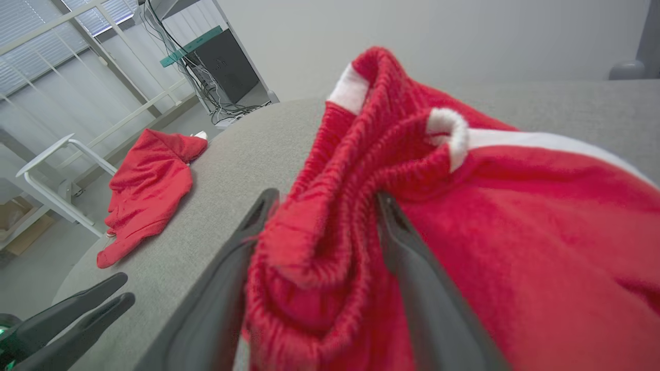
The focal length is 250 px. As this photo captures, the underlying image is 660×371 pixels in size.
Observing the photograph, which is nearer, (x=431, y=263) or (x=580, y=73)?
(x=431, y=263)

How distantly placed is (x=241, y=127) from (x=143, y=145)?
0.160 metres

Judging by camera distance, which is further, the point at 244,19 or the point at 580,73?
the point at 244,19

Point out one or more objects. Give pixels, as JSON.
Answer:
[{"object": "ribbed waistband", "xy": [330, 206]}]

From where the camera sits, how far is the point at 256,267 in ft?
0.250

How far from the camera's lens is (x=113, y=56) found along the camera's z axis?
76.59 inches

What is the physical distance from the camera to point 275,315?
0.072 m

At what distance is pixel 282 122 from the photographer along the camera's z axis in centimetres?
38.5

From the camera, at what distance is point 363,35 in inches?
22.61

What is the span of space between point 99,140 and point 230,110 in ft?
4.015

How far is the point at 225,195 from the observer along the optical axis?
282 mm

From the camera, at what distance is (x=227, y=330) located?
62 millimetres

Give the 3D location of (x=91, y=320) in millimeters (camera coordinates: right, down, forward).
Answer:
(-148, 86, 149)

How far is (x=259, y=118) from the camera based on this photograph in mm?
461

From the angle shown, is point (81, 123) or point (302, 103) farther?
point (81, 123)

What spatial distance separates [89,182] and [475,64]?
110.56 inches

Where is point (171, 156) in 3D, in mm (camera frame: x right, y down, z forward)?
(-242, -40, 386)

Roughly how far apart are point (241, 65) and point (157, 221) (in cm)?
194.0
